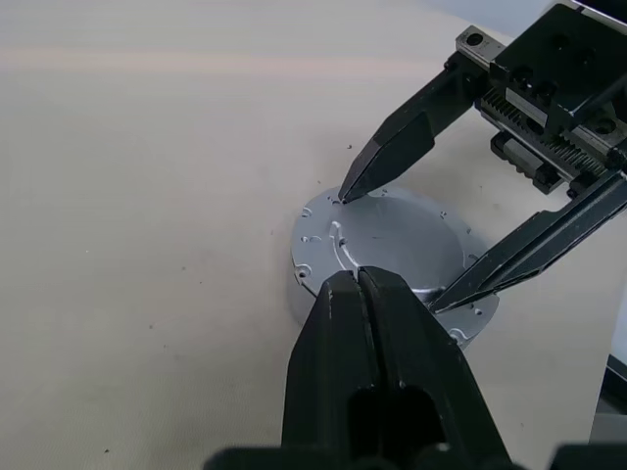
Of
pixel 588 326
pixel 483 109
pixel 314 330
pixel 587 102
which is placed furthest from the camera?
pixel 588 326

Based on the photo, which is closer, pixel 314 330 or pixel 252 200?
pixel 314 330

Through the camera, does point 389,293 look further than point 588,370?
No

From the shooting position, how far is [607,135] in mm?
119

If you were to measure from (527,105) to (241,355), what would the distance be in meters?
0.14

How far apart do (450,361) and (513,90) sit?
112 mm

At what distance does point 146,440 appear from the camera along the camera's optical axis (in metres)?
0.13

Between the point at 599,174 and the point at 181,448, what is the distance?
170 mm

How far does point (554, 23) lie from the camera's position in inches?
4.96

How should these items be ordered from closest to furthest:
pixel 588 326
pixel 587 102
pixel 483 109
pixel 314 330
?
pixel 314 330, pixel 587 102, pixel 483 109, pixel 588 326

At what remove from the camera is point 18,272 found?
16.1 cm

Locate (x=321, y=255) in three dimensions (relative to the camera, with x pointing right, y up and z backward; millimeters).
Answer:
(1, -7, -162)

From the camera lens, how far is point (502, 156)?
0.17 meters

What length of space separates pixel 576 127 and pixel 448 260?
0.206ft

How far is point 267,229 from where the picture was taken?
0.21 meters

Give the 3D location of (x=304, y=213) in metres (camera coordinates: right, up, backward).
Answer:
(-0.007, 0.011, -0.181)

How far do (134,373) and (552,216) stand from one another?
158 mm

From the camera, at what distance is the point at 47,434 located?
0.411 feet

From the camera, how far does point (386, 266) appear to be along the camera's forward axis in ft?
0.51

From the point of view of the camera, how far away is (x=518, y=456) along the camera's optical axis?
156mm

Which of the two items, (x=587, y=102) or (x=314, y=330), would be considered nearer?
(x=314, y=330)

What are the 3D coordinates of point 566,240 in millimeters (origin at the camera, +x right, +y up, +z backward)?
(79, -1, -122)

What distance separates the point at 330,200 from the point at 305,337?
4.74 inches
